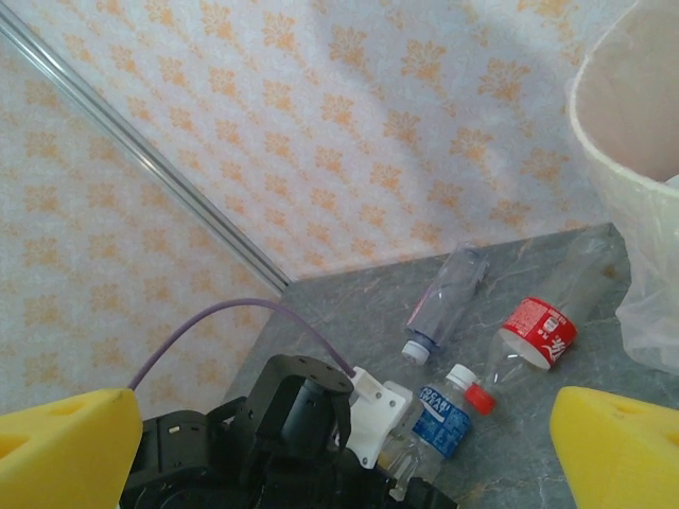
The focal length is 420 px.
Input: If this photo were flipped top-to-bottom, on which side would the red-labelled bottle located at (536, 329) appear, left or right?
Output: right
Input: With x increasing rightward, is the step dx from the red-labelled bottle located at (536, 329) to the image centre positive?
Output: no
